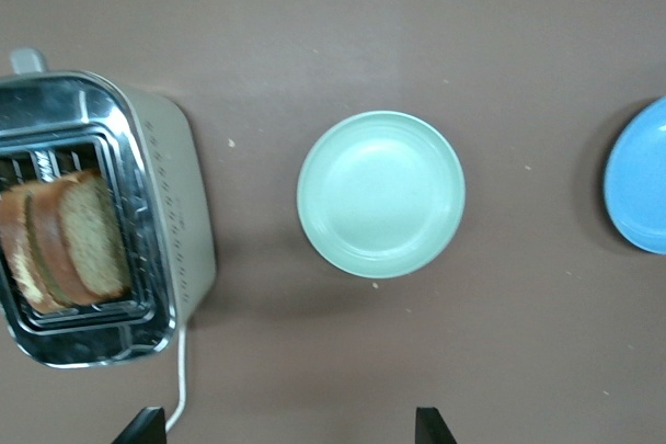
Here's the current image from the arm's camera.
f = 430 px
> Does the toaster lie within pixel columns width / 2 to width?
no
> To bring the toaster to the middle of the view, should the image content be dragged right or left?
right
